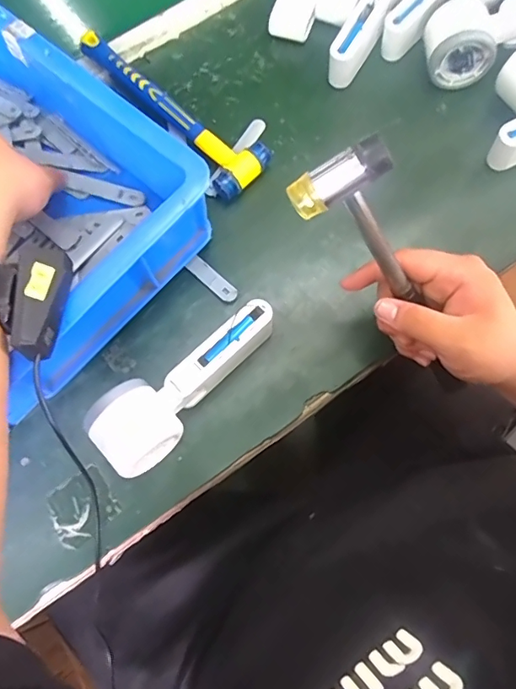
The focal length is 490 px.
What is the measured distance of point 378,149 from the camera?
272 millimetres

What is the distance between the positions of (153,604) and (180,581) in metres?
0.033

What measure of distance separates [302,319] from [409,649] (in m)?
0.262

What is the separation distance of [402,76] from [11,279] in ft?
1.372

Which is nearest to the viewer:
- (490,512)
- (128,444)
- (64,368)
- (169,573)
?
(490,512)

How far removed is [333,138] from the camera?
0.477 metres

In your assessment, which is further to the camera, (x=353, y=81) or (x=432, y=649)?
(x=353, y=81)

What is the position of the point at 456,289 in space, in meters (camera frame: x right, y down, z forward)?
(0.138, -0.038, 0.339)

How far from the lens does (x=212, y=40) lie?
0.519m

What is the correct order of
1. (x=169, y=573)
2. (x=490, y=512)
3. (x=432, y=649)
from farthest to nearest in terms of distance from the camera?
(x=169, y=573), (x=490, y=512), (x=432, y=649)

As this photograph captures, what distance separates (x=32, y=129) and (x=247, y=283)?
0.259 meters

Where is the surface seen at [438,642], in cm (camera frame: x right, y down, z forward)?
(8.0, 13.1, 21.5)

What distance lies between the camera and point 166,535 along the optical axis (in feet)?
1.696

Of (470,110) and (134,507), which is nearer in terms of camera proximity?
(134,507)

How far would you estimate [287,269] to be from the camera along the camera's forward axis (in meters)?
0.445

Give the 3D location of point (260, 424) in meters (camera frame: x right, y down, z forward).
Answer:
(0.002, 0.065, 0.397)

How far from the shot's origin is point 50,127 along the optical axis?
0.476 m

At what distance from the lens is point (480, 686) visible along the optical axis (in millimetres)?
188

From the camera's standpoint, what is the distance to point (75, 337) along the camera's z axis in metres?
0.410

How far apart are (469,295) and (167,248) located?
0.252m

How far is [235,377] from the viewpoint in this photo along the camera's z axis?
410 mm

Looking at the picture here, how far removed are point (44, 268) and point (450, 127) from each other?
39.9 cm
